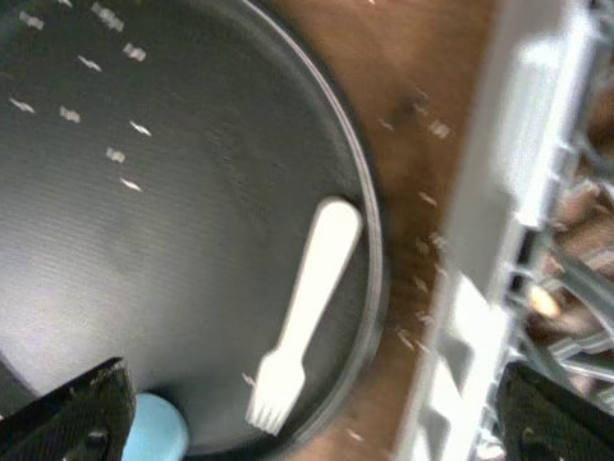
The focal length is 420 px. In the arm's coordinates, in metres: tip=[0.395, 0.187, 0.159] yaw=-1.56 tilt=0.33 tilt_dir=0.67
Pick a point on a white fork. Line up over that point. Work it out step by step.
White fork: at (337, 218)
Where the gripper would land: (365, 245)
Offset right in the picture ≈ -0.017 m
Offset up in the picture ≈ 0.015 m
Picture right, in the arm's axes = (cos(yaw), sin(yaw)) = (cos(-1.56), sin(-1.56)) = (0.011, -1.000)
Picture up, in the arm's axes = (-sin(yaw), cos(yaw)) = (1.000, 0.011)
Move = offset right × picture right + offset up × picture up = -0.017 × (0.011, -1.000) + 0.015 × (1.000, 0.011) = (0.015, 0.017) m
Goal = tip + move = (0.395, 0.187) + (0.015, 0.017) = (0.410, 0.204) m
Distance to move = √(0.015² + 0.017²) = 0.023 m
Already lined up (within 0.02 m)? 0.023 ≥ 0.02, so no
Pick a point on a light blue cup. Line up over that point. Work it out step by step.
Light blue cup: at (157, 436)
Where the gripper would land: (365, 245)
Offset right in the picture ≈ -0.142 m
Offset up in the picture ≈ -0.142 m
Picture right, in the arm's axes = (cos(yaw), sin(yaw)) = (cos(-1.56), sin(-1.56)) = (0.011, -1.000)
Picture up, in the arm's axes = (-sin(yaw), cos(yaw)) = (1.000, 0.011)
Move = offset right × picture right + offset up × picture up = -0.142 × (0.011, -1.000) + (-0.142) × (1.000, 0.011) = (-0.144, 0.140) m
Goal = tip + move = (0.395, 0.187) + (-0.144, 0.140) = (0.251, 0.327) m
Distance to move = √((-0.144)² + 0.140²) = 0.201 m
Already lined up (within 0.02 m)? 0.201 ≥ 0.02, so no
